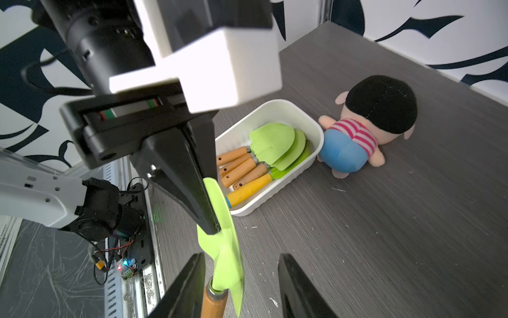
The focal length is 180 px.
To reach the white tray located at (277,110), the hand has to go right.
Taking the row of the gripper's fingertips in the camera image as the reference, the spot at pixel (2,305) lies below it.
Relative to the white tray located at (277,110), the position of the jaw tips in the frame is lower.
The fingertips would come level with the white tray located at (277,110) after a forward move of 349 millimeters.
